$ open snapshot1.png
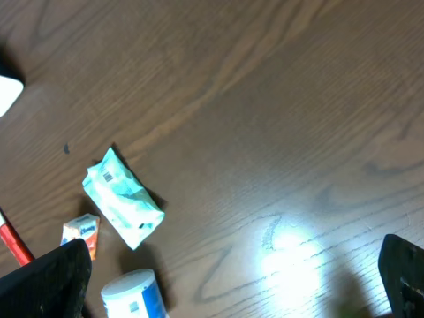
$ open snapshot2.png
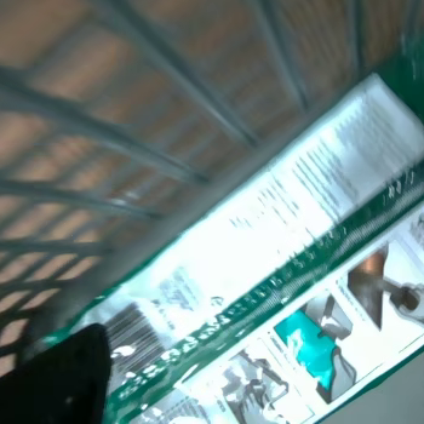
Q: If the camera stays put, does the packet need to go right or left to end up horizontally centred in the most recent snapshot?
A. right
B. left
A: B. left
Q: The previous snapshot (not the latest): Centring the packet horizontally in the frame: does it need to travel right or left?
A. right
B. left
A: A. right
